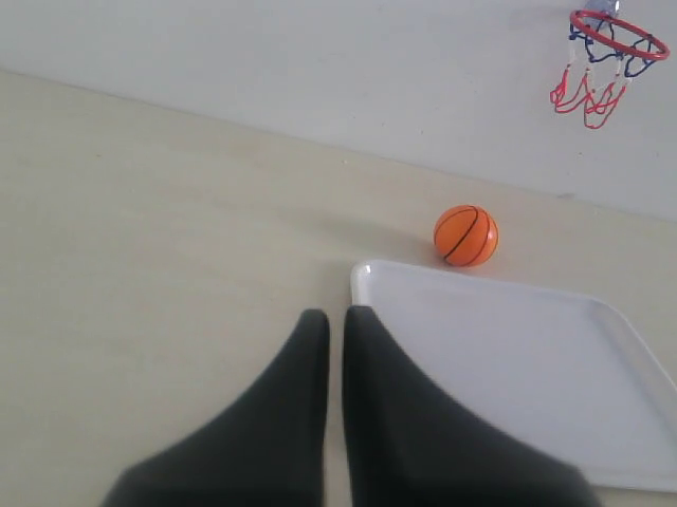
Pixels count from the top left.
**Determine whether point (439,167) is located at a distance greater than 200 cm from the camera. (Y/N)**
N

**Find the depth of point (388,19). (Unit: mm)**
It's roughly 583 mm from the lens.

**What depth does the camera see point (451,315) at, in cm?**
The camera is 44.3 cm from point (451,315).

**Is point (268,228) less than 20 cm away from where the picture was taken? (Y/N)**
N

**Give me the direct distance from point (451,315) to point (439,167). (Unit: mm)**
293 mm or so.

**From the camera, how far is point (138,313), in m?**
Looks like 0.365 m.

